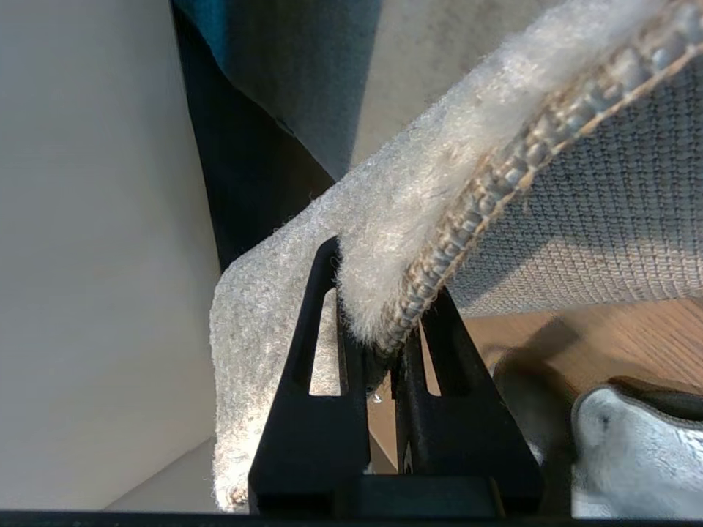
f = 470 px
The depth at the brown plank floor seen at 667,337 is 23.4 cm.
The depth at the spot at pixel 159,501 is 58.4 cm.
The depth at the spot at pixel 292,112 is 46.3 cm.
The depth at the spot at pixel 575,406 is 29.2 cm.
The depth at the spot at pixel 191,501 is 59.2 cm.
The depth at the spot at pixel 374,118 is 36.1 cm.
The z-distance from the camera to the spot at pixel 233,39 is 48.2 cm.
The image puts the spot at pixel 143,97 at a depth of 23.2 cm.
